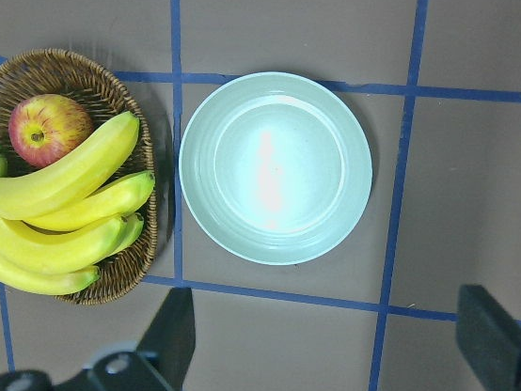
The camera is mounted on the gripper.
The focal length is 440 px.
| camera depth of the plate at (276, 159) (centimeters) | 45.4 |
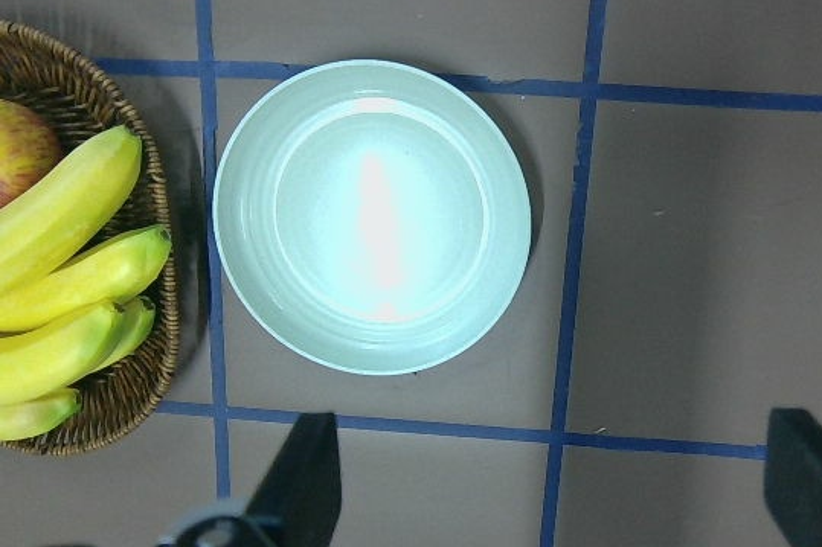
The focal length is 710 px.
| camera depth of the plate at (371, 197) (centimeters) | 45.0 |
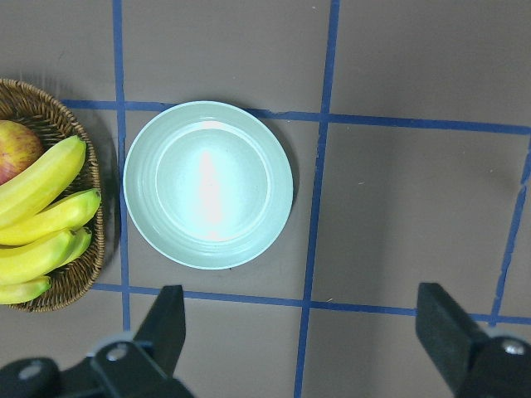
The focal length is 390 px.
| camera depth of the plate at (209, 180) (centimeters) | 46.0 |
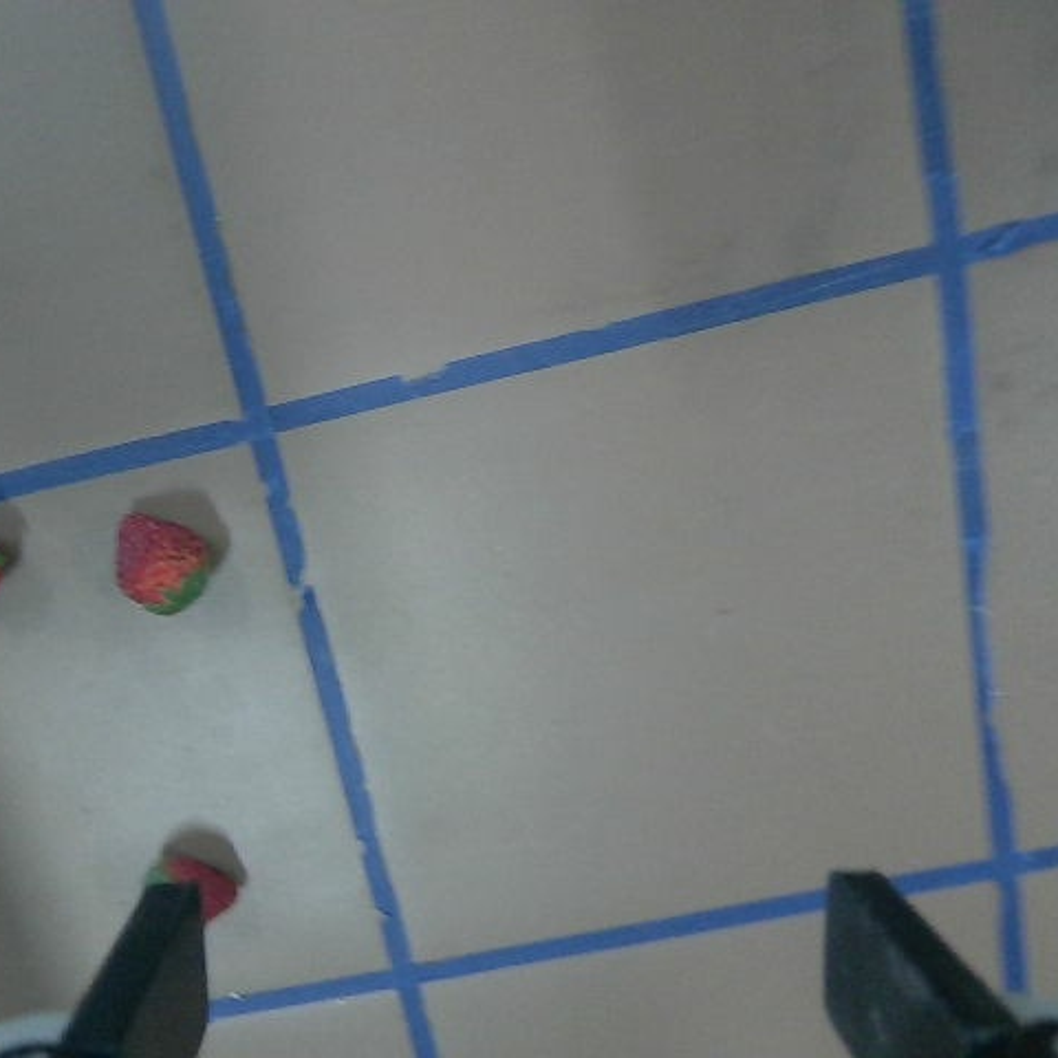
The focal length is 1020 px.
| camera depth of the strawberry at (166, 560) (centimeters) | 35.6 |
